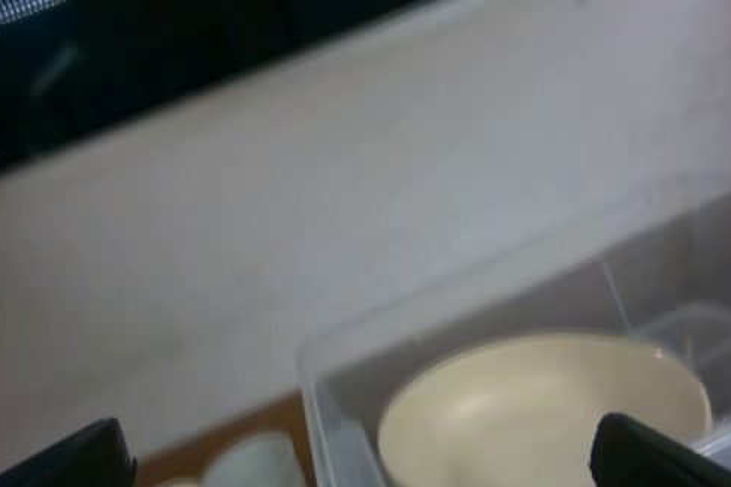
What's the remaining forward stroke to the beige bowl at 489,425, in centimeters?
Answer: 22.1 cm
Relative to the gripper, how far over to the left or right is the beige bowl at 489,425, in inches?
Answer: 3.8 in right
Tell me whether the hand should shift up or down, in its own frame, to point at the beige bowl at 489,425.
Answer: down
